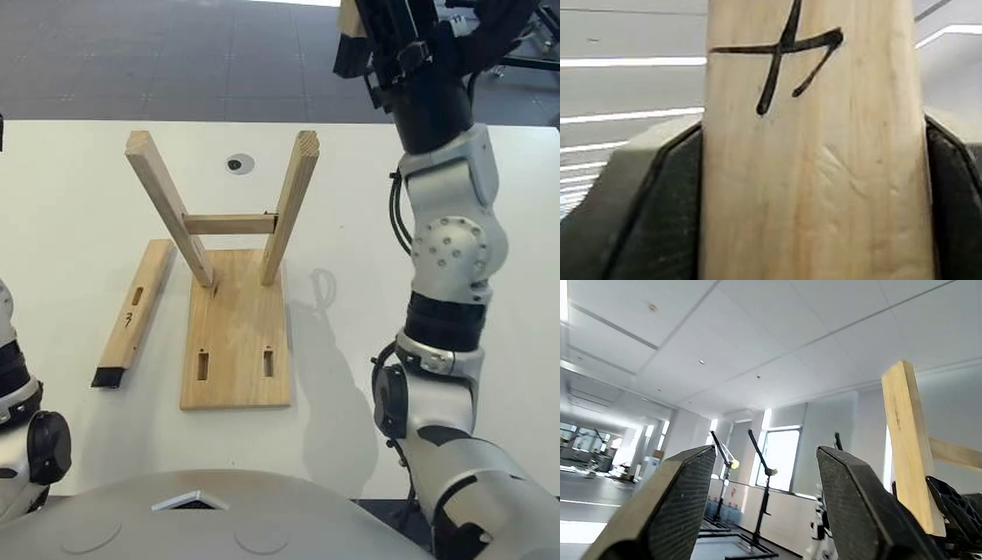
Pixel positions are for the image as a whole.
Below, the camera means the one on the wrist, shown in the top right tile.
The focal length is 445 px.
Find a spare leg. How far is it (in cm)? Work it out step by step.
Pixel: (811, 15)
Endpoints: (707, 73), (918, 73)
Apparent span = 918 − 707 = 211 px
Actual span ≈ 4.2 cm
Depth = focal length × actual span ÷ apparent span = 445 × 4.2 ÷ 211 = 8.9 cm
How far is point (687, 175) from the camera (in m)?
0.079
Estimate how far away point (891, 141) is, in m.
0.080
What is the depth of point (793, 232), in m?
0.077
